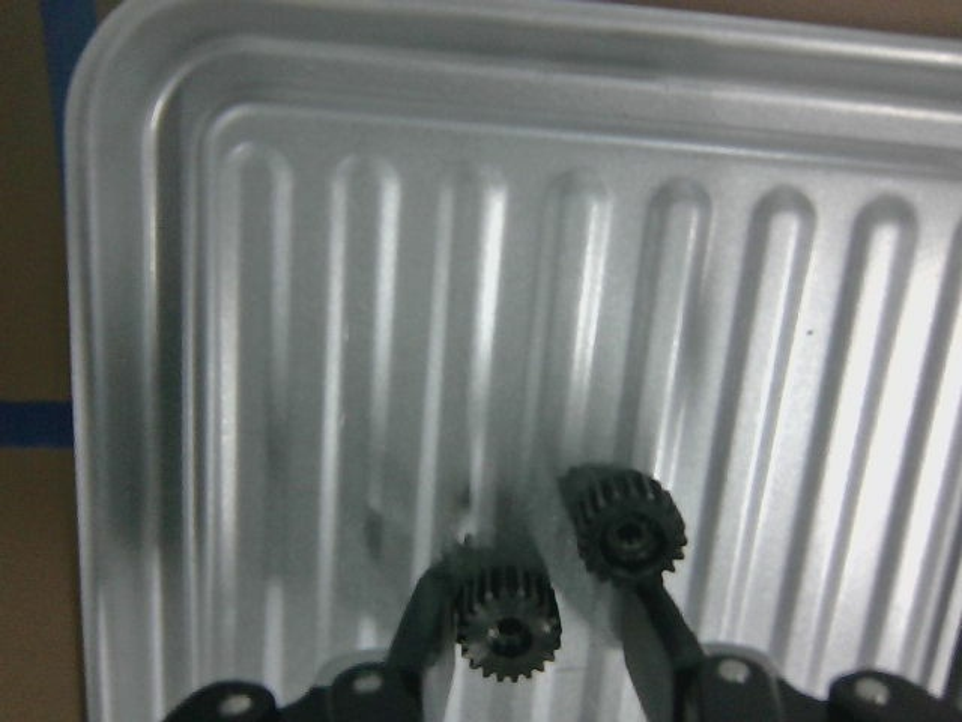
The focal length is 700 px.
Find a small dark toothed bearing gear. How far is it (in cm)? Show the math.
Position in the image: (505, 608)
Endpoints: (507, 566), (507, 677)
Span in pixels = 677 - 566 = 111 px
True span ~ 2.1 cm
Depth = focal length * true span / span in pixels = 700 * 2.1 / 111 = 13.2 cm
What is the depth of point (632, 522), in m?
0.14
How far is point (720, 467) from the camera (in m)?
0.14
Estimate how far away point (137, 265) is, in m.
0.13
